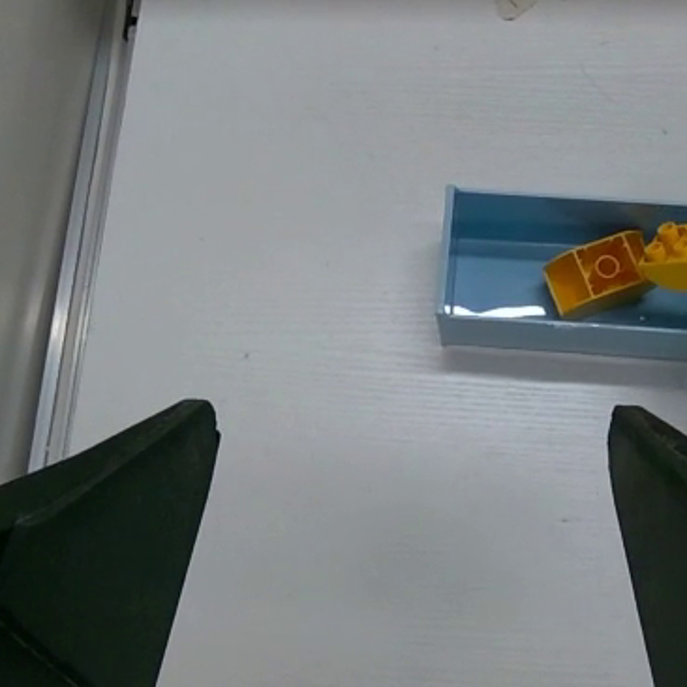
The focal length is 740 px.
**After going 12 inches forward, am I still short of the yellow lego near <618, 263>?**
no

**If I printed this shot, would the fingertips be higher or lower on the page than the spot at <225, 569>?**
higher

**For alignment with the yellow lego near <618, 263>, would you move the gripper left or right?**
right

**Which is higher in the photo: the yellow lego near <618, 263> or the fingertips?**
the yellow lego near <618, 263>

